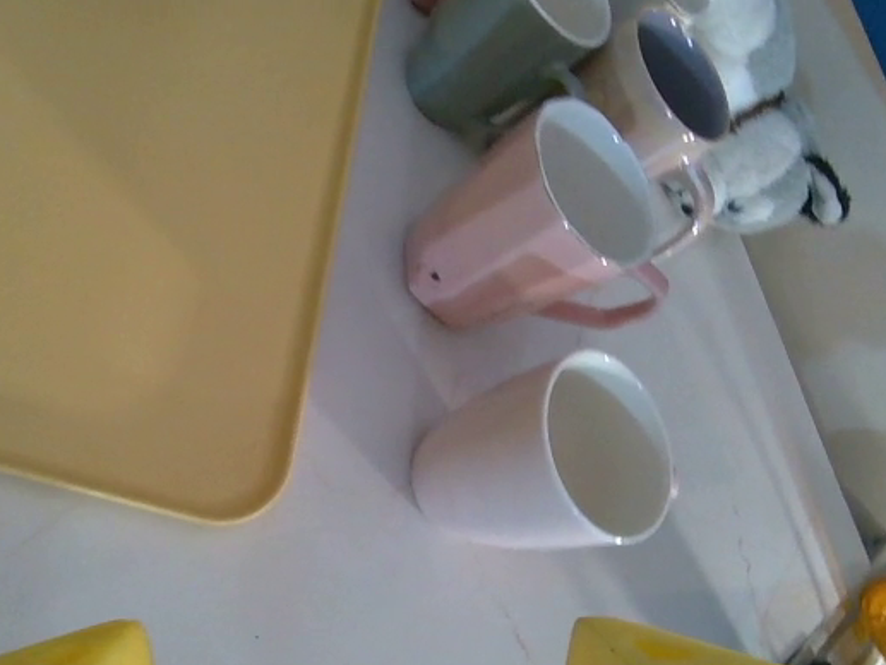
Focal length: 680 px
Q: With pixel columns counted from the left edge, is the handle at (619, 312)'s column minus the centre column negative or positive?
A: positive
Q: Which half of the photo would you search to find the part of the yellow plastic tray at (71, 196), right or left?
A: left
